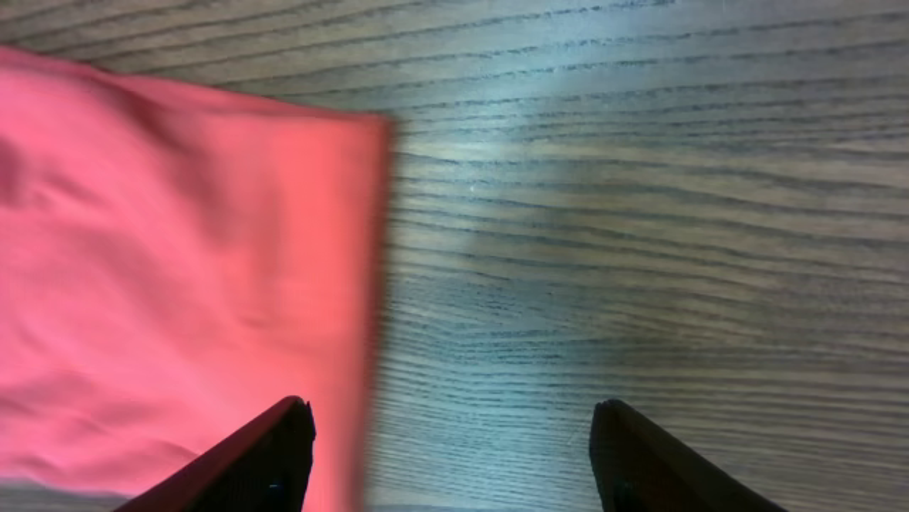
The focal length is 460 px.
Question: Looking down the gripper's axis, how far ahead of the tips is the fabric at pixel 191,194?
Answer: About 11.7 centimetres.

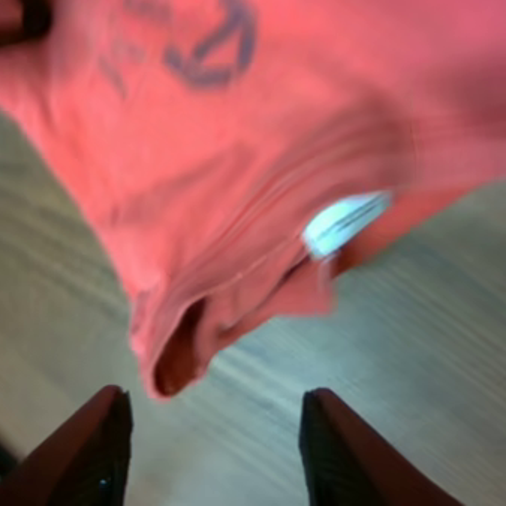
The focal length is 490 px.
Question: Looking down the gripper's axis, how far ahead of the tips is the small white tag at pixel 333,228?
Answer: About 9.3 centimetres.

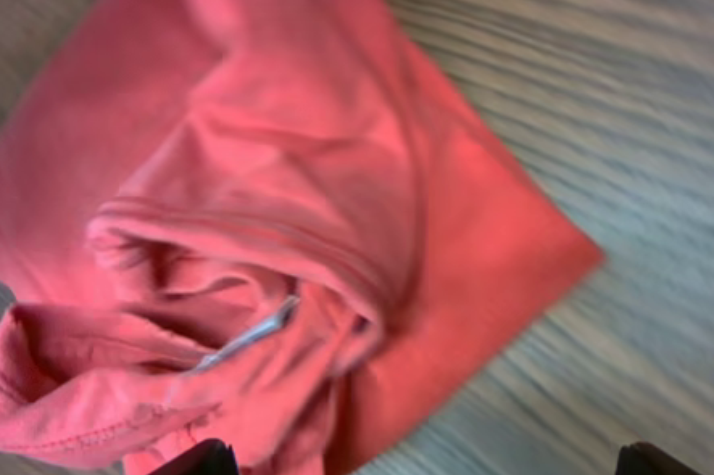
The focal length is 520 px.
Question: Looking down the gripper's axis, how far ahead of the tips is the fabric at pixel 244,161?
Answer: About 10.0 centimetres.

